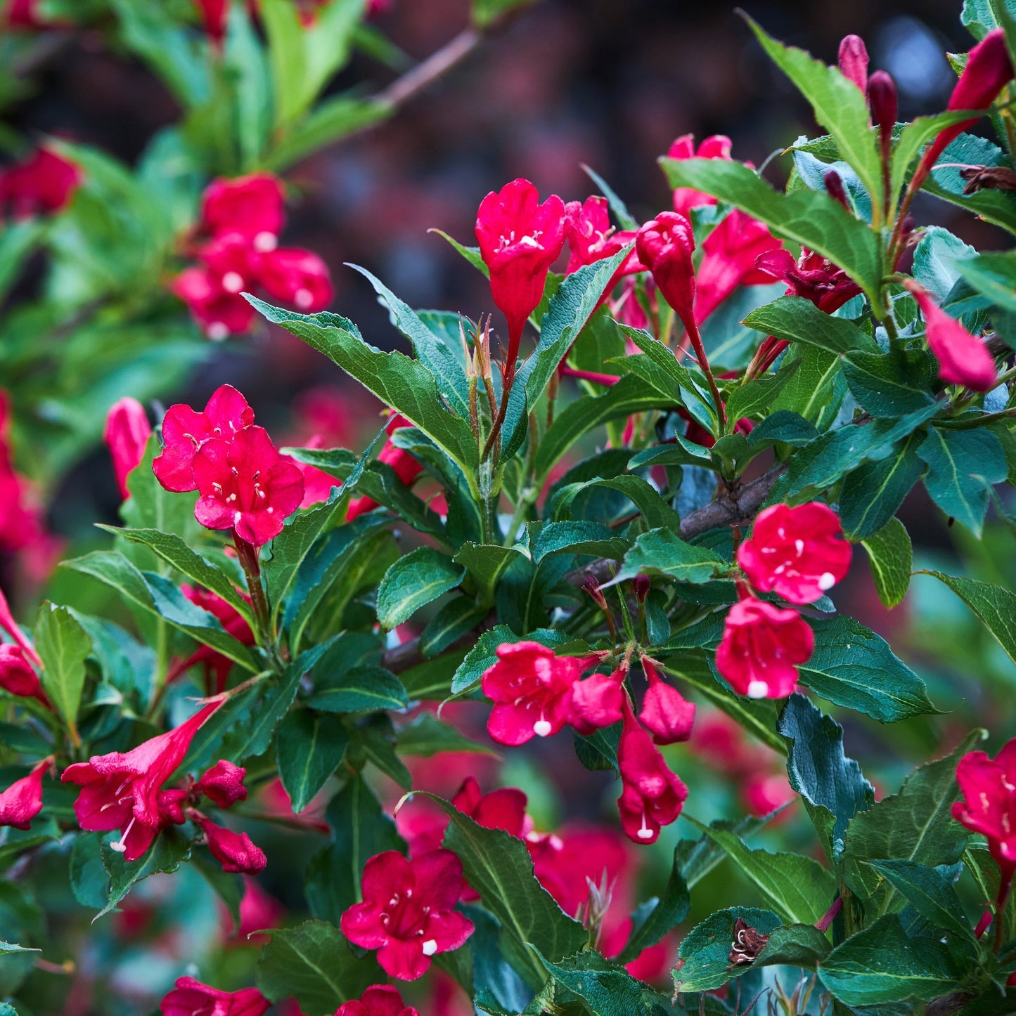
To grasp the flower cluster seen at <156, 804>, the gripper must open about 4.0 centimetres.
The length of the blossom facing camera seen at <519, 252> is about 3.6 centimetres.
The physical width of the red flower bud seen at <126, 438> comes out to 1.0 centimetres.
